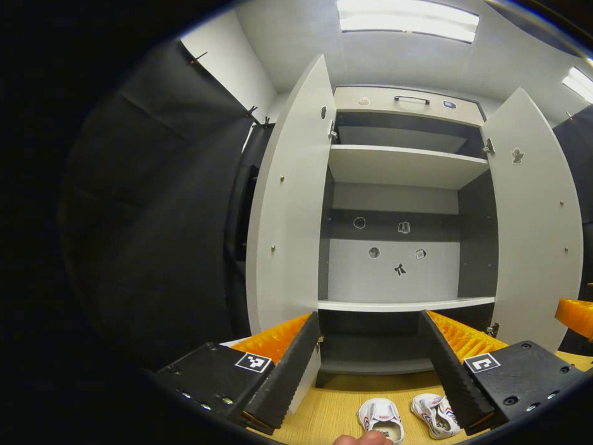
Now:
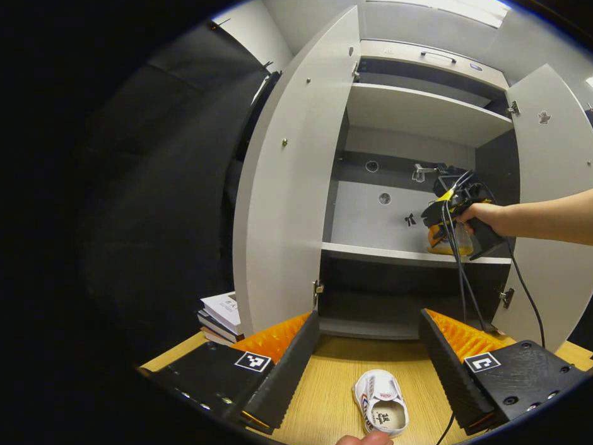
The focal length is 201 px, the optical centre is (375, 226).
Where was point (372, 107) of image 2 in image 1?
[352, 165]
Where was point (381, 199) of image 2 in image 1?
[371, 254]
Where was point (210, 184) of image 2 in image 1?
[210, 238]
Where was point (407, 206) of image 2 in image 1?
[395, 257]
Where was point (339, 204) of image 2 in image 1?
[332, 262]
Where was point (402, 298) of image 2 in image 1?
[399, 340]
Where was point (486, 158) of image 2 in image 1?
[467, 201]
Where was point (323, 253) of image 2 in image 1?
[320, 310]
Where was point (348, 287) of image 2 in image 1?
[347, 334]
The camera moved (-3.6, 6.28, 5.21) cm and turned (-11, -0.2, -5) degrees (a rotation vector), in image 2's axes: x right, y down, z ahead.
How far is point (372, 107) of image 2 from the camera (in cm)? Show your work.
Same point in image 1: (352, 165)
Lens distortion: too large to triangulate
Depth by eye ≈ 47.7 cm
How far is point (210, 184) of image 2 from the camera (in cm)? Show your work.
Same point in image 1: (210, 238)
Lens distortion: too large to triangulate
Depth by eye ≈ 59.8 cm
